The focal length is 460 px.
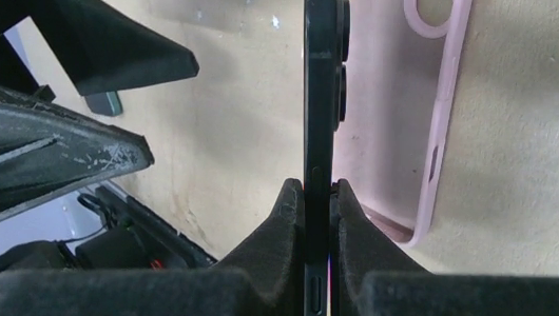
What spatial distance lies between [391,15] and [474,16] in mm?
37

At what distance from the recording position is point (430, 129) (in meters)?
0.198

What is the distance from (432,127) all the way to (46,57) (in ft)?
1.566

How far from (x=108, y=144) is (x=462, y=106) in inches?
5.62

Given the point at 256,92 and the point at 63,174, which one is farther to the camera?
the point at 256,92

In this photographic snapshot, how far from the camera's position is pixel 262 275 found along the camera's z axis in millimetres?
76

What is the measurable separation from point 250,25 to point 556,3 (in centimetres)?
16.3

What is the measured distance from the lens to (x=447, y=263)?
223 millimetres

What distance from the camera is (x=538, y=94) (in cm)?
15.7

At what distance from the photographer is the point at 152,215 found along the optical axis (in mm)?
495

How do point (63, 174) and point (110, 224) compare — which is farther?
point (110, 224)

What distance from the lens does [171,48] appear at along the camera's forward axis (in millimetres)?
248

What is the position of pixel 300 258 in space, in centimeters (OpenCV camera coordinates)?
(0.4, 1.8, 8.5)

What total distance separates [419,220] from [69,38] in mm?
205

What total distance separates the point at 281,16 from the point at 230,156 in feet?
0.413

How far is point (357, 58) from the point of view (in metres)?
0.212

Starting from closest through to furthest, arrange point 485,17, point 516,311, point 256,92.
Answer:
point 516,311 < point 485,17 < point 256,92

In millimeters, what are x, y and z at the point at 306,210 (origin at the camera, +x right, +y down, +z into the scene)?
(7, 13, 115)

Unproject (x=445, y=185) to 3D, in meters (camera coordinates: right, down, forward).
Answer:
(0.076, 0.013, 0.205)

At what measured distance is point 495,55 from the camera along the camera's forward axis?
16.3cm

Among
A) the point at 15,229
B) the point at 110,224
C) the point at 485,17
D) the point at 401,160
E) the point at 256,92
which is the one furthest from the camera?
the point at 15,229

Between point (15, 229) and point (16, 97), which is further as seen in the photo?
point (15, 229)

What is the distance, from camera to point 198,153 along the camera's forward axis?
37.0 centimetres
